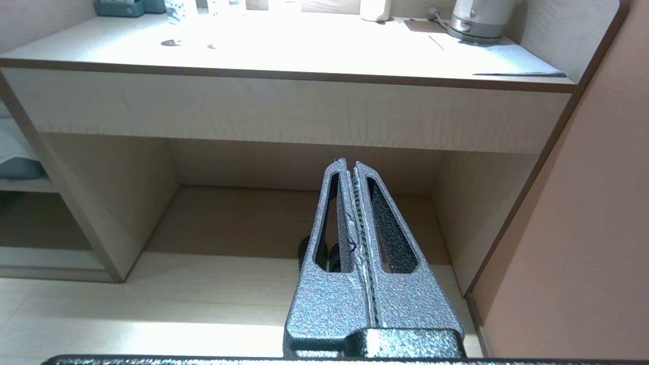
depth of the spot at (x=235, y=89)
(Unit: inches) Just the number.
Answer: 26.1
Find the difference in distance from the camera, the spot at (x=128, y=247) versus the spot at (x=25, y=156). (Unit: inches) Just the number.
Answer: 11.9
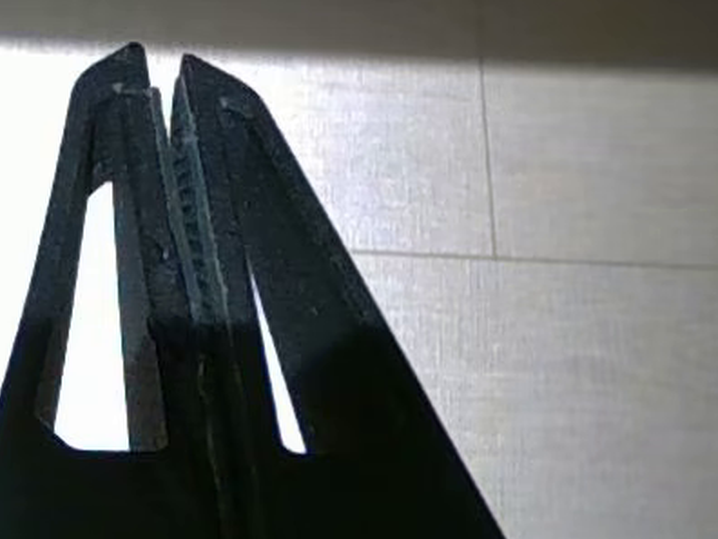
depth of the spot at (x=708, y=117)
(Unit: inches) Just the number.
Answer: 30.5
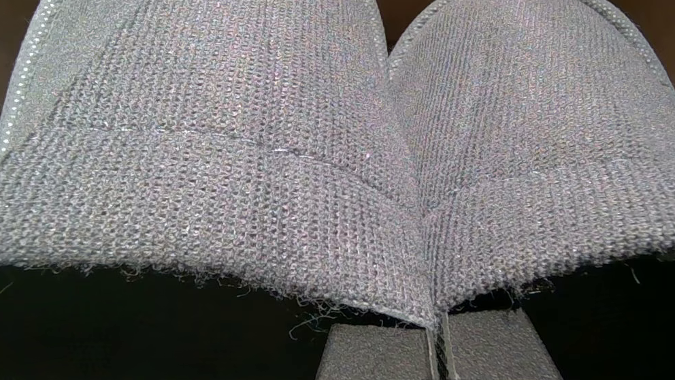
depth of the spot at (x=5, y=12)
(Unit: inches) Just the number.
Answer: 31.7
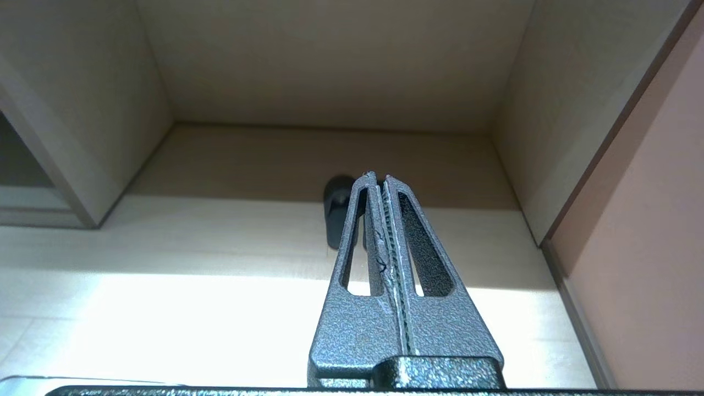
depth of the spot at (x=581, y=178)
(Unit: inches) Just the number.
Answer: 29.9
